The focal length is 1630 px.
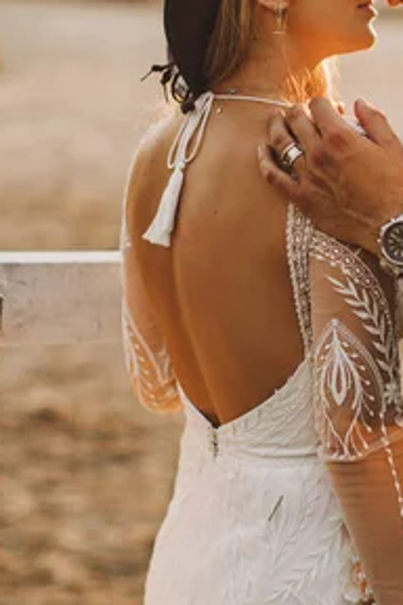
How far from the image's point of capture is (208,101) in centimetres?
249

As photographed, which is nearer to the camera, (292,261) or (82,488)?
(292,261)

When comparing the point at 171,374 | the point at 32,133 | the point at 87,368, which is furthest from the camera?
the point at 32,133

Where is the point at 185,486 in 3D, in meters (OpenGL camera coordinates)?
(-0.03, -0.30, -2.66)

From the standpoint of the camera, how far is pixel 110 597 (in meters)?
5.57

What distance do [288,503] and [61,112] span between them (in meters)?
20.7

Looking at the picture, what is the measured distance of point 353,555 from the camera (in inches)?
96.5

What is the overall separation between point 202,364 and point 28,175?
45.1 ft

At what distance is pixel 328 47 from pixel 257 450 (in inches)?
25.1

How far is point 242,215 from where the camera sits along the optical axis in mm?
2372

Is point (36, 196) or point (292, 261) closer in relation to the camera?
point (292, 261)

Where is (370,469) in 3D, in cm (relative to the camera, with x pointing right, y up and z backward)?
(24, -24, -235)

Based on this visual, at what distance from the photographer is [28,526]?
6301 millimetres

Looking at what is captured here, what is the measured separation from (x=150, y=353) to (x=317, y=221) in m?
0.61

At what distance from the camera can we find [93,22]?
4615 cm

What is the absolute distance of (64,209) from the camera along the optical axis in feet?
45.2

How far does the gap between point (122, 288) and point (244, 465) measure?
0.51 meters

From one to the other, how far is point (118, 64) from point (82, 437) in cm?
2435

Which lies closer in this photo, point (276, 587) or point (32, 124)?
point (276, 587)

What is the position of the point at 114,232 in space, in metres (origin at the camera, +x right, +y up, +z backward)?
(-0.66, 0.54, -12.47)

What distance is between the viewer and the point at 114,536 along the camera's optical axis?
6217 millimetres

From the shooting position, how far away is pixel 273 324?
2398 mm

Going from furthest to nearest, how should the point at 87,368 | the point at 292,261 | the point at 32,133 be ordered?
1. the point at 32,133
2. the point at 87,368
3. the point at 292,261
